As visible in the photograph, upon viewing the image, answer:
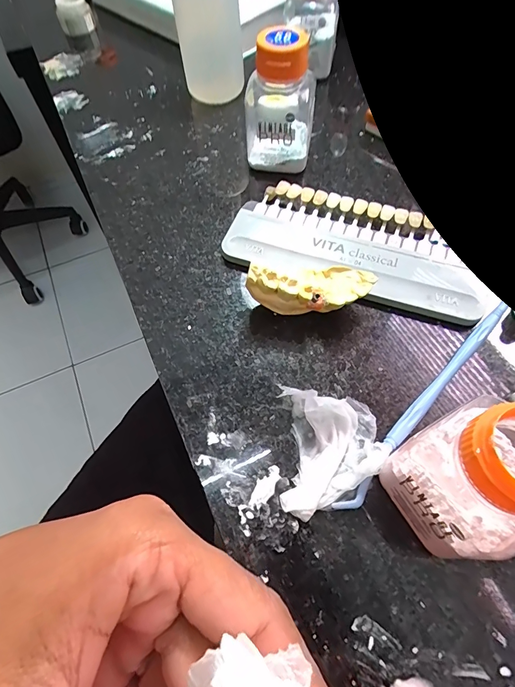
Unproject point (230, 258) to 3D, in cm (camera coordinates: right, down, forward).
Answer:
(-1.6, -5.0, 21.7)

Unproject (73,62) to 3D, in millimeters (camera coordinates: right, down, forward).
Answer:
(-168, -256, 338)

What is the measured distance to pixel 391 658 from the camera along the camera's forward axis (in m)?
0.131

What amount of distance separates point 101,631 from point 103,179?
0.259 metres

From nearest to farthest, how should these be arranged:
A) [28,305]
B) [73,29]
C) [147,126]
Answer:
[147,126], [73,29], [28,305]

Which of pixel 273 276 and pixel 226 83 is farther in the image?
pixel 226 83

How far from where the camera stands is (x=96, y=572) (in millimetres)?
96

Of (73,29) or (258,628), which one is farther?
(73,29)

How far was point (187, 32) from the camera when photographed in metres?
0.265

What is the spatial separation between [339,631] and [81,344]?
1.092 meters

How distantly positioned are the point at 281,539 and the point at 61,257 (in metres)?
1.344

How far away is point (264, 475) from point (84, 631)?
0.278 feet

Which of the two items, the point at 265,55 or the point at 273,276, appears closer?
the point at 273,276

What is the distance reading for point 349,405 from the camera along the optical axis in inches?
6.61

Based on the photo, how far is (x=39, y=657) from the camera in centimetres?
8.7

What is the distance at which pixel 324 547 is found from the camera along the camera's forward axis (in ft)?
0.486

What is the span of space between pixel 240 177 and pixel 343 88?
0.465ft

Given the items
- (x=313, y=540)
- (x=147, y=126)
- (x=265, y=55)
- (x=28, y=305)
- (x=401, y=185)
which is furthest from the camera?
(x=28, y=305)

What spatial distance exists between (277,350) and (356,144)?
7.19 inches

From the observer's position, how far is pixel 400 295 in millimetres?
199

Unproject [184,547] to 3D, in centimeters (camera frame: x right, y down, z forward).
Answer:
(-2.0, 5.7, 10.4)

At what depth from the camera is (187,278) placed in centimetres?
21.6

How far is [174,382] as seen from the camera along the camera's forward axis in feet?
0.604
